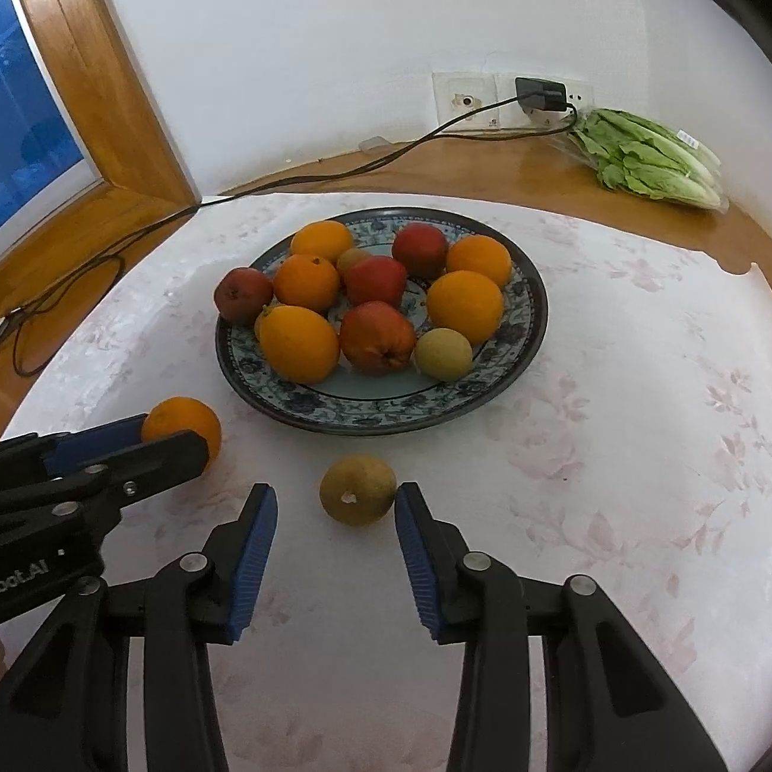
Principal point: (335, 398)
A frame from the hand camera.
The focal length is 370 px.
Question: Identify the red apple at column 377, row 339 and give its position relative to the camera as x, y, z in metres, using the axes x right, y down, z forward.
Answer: (0.017, -0.024, 0.148)

